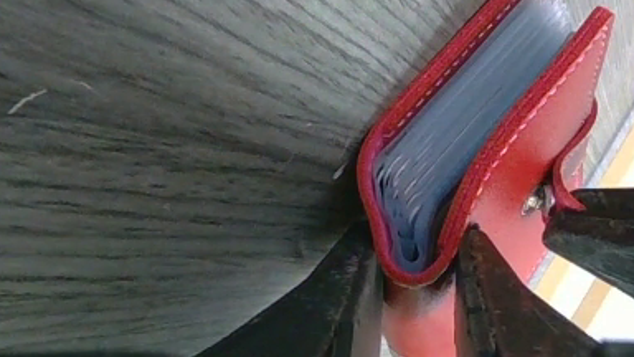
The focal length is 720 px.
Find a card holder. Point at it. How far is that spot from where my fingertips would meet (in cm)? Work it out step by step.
Where the fingertips would meet: at (412, 243), depth ~ 14.9 cm
Card holder: at (441, 184), depth ~ 13.3 cm
Ahead = object depth - fingertip depth = 13.3 - 14.9 = -1.6 cm
Right of the fingertips ~ 0.6 cm
Down from the fingertips ~ -1.3 cm
Distance = sqrt(ahead**2 + right**2 + down**2) = sqrt((-1.6)**2 + 0.6**2 + (-1.3)**2) = 2.1 cm
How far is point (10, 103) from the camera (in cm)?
6.6
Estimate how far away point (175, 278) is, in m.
0.105
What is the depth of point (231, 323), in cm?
12.8
